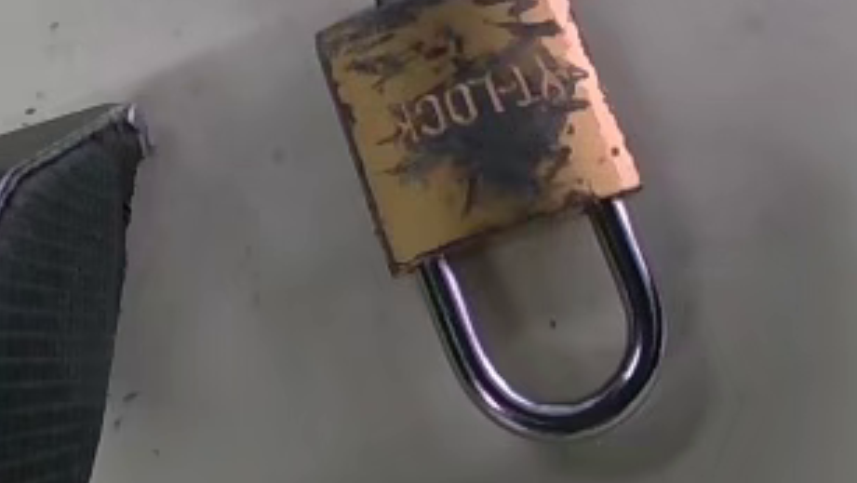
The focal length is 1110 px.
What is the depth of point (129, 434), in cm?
10.0
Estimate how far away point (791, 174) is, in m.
0.105
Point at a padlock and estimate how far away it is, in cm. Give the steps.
Position in the image: (473, 104)
Edges: (366, 189), (605, 94)
Size in the image = √((605 - 366)² + (189 - 94)²) = 257 px
True size ≈ 2.3 cm
Depth = focal length × true size / size in the image = 1110 × 2.3 / 257 = 9.9 cm
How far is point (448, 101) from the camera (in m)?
0.100
